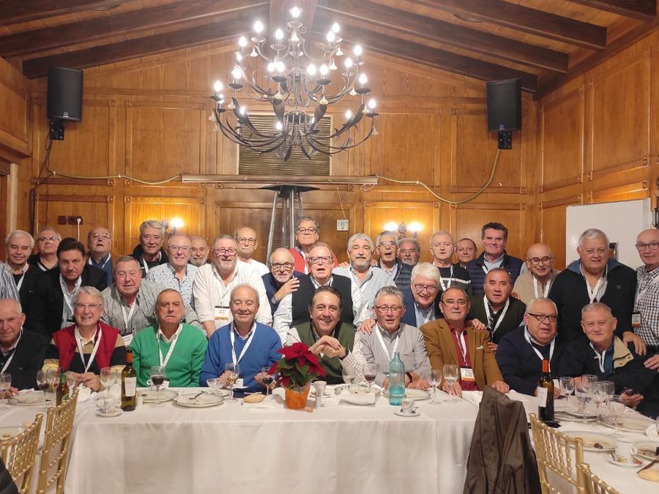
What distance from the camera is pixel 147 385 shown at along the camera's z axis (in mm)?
3612

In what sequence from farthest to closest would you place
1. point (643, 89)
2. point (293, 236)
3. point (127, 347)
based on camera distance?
point (293, 236) > point (643, 89) > point (127, 347)

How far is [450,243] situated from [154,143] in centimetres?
433

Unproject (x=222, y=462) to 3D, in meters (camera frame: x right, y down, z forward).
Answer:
(-0.53, 1.08, 2.83)

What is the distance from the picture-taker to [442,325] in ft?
12.8

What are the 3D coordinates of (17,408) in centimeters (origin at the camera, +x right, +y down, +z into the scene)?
(-166, 86, 294)

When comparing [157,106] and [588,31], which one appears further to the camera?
[157,106]

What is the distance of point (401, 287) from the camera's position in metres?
5.17

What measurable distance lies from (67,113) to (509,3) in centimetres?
526

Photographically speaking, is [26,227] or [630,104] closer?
[630,104]

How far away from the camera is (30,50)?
6165 millimetres

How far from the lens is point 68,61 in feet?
23.0

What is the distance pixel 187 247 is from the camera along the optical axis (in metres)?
4.94

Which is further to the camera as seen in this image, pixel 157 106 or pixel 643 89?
pixel 157 106

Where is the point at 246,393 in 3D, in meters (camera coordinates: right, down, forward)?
(-0.49, 0.86, 3.34)

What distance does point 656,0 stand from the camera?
5.49 meters

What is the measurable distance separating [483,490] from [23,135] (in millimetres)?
6682

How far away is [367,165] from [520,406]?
5.49 meters

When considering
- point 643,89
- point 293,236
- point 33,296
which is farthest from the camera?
point 293,236

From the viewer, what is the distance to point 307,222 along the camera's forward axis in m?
5.23

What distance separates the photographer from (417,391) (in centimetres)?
340

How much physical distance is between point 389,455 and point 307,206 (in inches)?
200

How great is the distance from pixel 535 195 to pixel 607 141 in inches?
66.4
